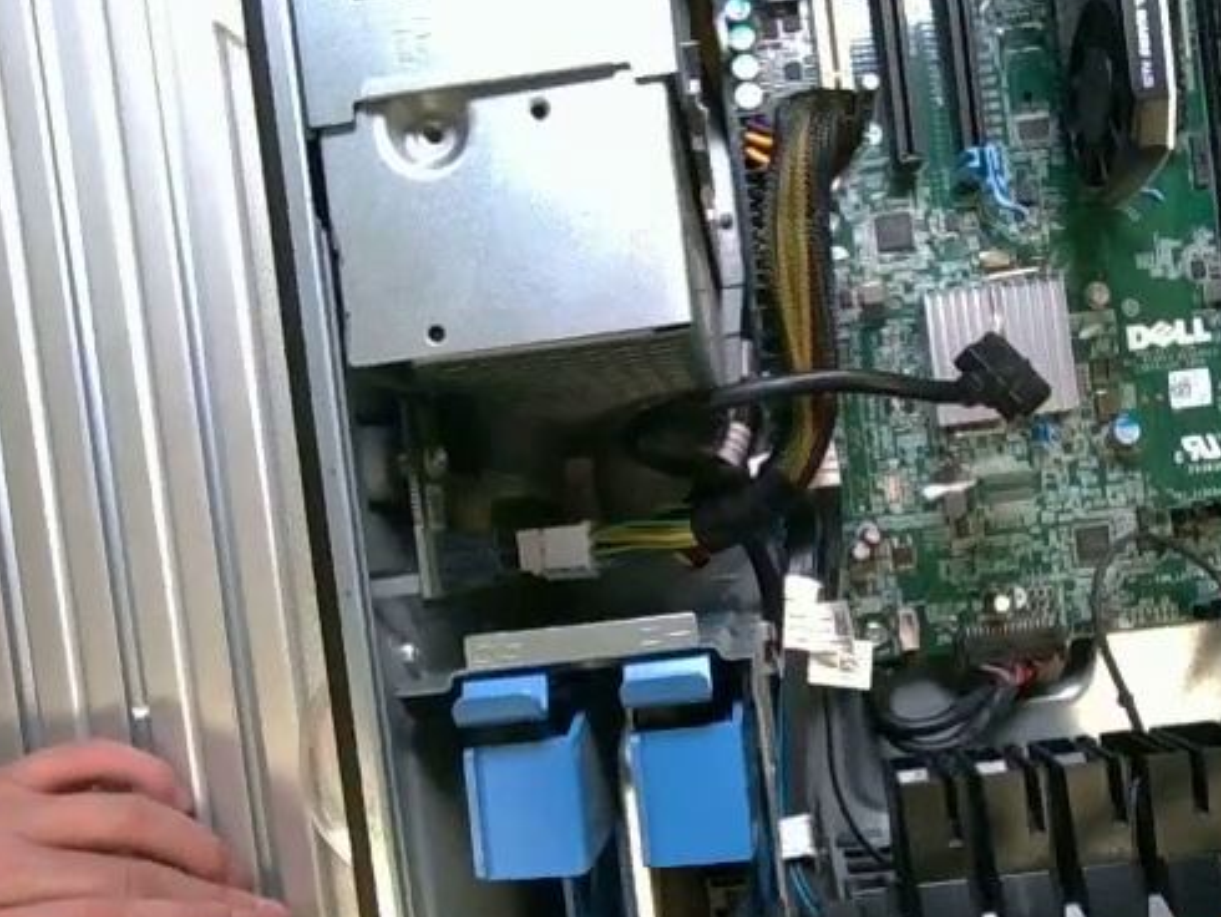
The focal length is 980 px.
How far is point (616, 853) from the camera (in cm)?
20.3
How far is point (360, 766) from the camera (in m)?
0.175
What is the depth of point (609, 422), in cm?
29.0
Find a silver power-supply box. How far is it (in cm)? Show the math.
Pixel: (512, 123)
Edge pixels: (328, 202), (714, 141)
Span in the image = √((714 - 328)² + (202 - 141)²) = 391 px
Actual span ≈ 7.6 cm
Depth = focal length · actual span / span in the image = 980 · 7.6 / 391 = 19.0 cm
